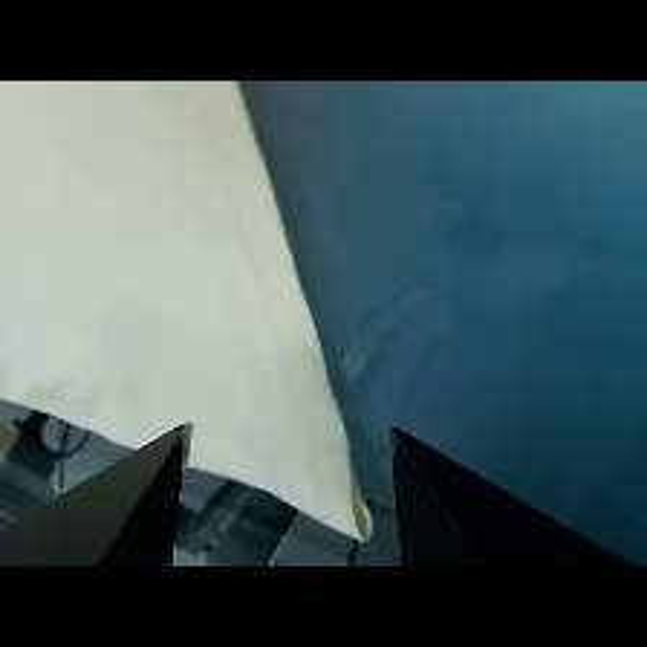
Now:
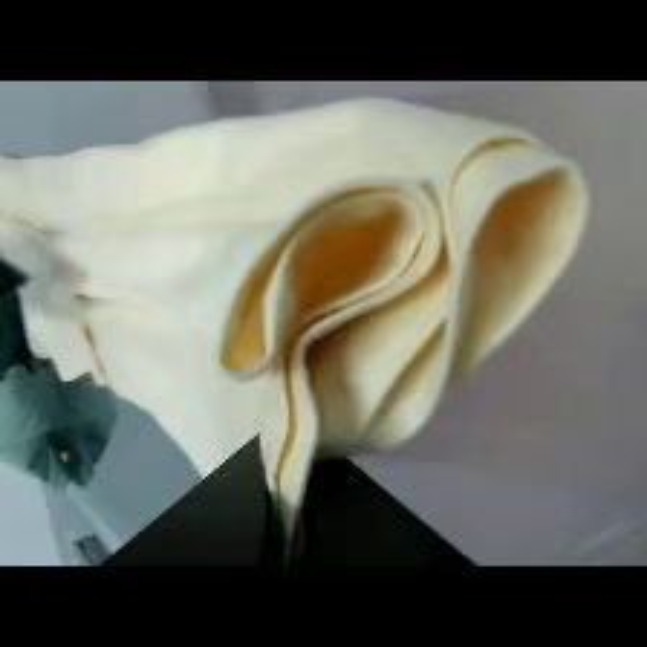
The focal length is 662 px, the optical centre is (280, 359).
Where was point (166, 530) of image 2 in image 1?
on the gripper
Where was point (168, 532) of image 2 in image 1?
on the gripper
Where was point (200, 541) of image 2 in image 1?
on the gripper
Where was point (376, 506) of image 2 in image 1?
on the gripper
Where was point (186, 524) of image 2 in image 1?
on the gripper
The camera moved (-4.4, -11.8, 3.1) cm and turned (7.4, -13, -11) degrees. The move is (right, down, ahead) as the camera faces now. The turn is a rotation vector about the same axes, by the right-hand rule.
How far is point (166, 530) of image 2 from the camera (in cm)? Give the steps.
Same point in image 1: it moves with the camera, so can't triangulate
Estimated depth ≈ 13.5 cm
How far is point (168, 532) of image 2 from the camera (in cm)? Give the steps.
Same point in image 1: it moves with the camera, so can't triangulate
Estimated depth ≈ 13.4 cm
